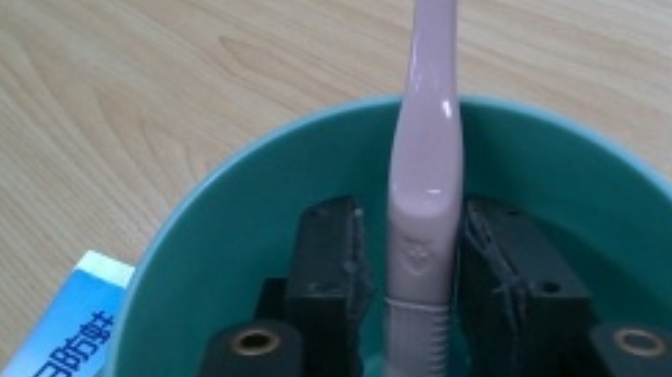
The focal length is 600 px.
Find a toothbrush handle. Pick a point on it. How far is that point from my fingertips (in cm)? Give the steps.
Where the fingertips would meet: at (404, 246), depth ≈ 11.2 cm
Toothbrush handle: at (422, 243), depth ≈ 8.7 cm
Ahead = object depth - fingertip depth = 8.7 - 11.2 = -2.5 cm
Right of the fingertips ≈ 0.1 cm
Down from the fingertips ≈ -0.2 cm
Straight-line distance = √(ahead² + right² + down²) = √((-2.5)² + 0.1² + (-0.2)²) = 2.5 cm
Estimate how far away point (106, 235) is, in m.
0.218
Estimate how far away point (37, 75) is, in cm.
27.3
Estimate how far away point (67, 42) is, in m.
0.283
